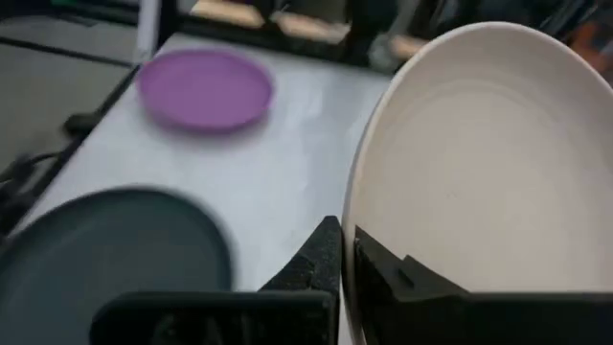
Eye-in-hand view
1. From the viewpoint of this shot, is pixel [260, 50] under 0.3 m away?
nope
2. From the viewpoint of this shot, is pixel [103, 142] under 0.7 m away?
yep
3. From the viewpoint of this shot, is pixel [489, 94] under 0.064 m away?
nope
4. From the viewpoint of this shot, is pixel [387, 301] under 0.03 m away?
nope
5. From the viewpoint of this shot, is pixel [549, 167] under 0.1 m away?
nope
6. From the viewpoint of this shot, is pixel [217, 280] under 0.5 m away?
yep
